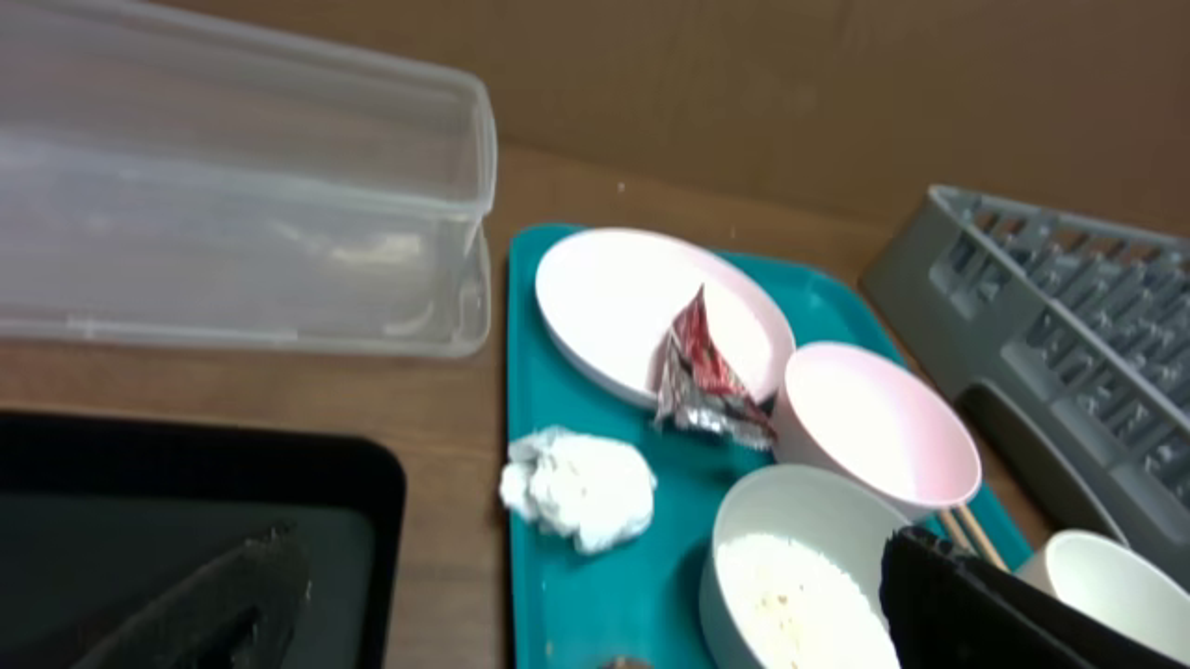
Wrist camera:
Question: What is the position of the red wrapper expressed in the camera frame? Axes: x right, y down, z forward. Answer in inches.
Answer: (2.2, 1.3, 12.6)

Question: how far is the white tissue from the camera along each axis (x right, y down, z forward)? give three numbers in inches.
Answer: (-0.3, 2.6, 10.8)

